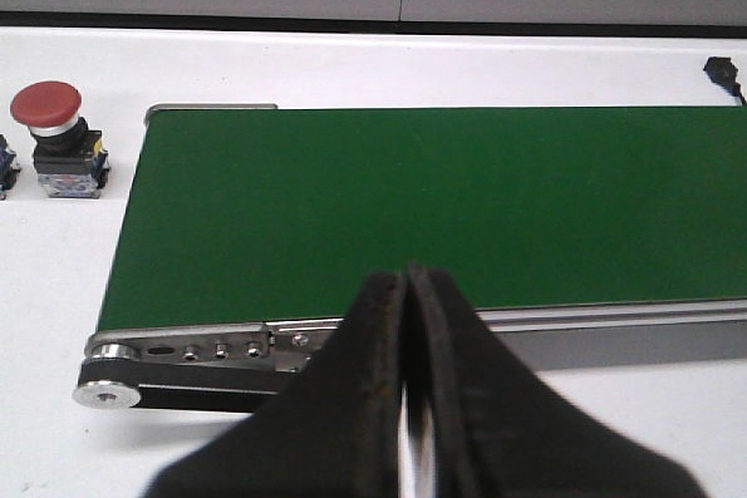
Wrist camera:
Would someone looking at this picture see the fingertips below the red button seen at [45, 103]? Yes.
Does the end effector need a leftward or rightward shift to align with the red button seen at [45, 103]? Left.
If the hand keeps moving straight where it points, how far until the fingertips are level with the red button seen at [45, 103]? 27.0 cm.
